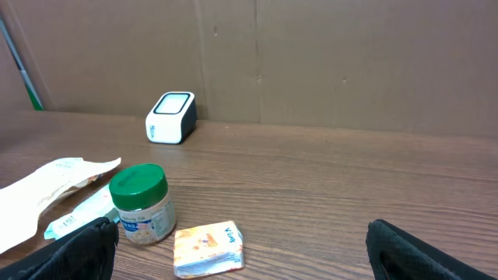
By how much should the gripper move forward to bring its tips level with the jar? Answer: ~0.162 m
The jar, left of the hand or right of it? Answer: Left
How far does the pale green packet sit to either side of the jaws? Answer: Left by 0.215 m
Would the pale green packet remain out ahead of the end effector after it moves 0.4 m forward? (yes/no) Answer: No
